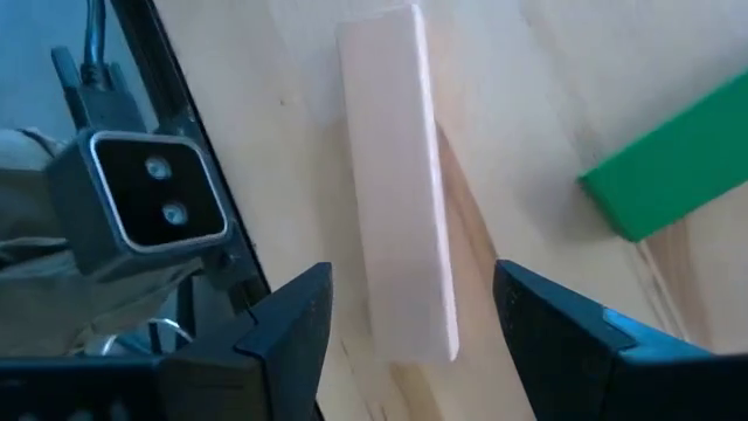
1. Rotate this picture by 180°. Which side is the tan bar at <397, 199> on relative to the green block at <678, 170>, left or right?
right
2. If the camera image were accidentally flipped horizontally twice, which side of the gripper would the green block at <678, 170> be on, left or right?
right
